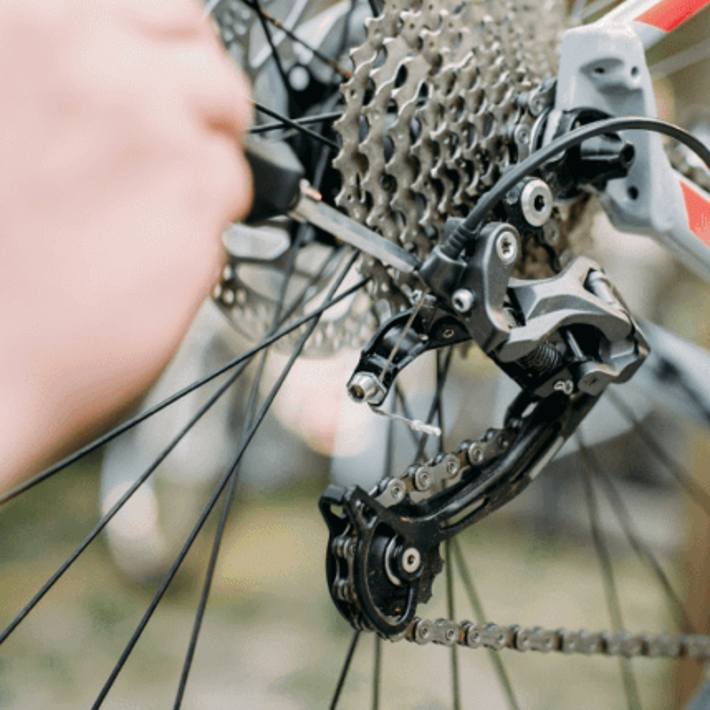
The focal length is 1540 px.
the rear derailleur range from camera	22 inches
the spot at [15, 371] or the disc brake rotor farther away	the disc brake rotor
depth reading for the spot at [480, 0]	23 inches
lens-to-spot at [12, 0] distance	13 inches
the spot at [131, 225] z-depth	13 inches
